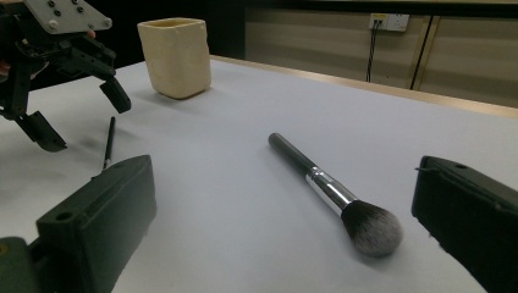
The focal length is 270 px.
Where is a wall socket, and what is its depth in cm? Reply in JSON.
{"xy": [395, 21], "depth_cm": 124.4}
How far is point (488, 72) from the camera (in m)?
1.171
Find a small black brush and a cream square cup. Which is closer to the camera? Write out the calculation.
Small black brush: at (373, 226), depth: about 16.9 cm
Cream square cup: at (174, 37), depth: about 36.6 cm
Comparison: 16.9 < 36.6
Closer: small black brush
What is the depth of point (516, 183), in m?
0.230
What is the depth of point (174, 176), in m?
0.257
